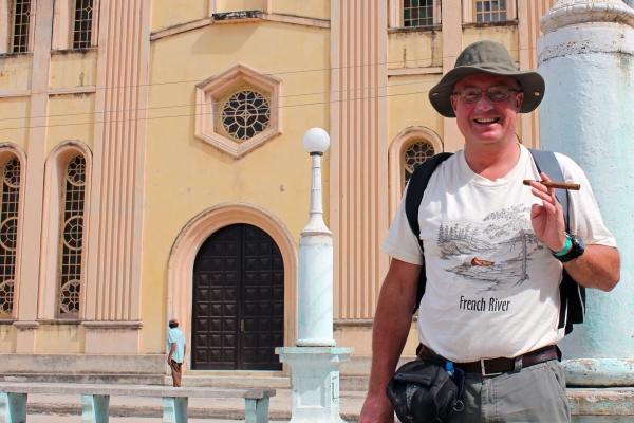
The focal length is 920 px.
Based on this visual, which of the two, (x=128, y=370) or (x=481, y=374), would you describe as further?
(x=128, y=370)

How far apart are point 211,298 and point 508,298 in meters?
15.0

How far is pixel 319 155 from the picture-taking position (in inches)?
461

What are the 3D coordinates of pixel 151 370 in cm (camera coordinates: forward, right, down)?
(1712, -308, 297)

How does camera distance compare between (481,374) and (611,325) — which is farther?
(611,325)

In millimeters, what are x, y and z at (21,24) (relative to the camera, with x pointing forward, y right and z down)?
(19719, -6343, -4006)

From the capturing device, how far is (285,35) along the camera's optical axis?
17734 millimetres

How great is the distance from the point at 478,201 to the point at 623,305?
1.49 meters

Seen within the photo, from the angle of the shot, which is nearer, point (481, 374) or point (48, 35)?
point (481, 374)

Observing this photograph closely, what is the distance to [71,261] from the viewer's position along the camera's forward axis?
728 inches

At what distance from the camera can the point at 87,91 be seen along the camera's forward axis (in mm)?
18641

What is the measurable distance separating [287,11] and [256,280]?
524cm

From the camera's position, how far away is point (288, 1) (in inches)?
704

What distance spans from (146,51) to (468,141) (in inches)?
633

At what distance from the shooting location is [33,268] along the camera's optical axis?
718 inches

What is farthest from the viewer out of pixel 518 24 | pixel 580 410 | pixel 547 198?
pixel 518 24

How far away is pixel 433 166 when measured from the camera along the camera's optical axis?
3227mm

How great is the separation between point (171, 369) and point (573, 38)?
1284 cm

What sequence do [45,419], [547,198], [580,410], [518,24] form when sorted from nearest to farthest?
[547,198] < [580,410] < [45,419] < [518,24]

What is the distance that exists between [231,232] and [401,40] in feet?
15.9

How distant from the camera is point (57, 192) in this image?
1859 centimetres

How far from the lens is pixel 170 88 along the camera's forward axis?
1817 centimetres

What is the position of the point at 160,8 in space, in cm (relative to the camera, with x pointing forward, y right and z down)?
(1862, -318, -410)
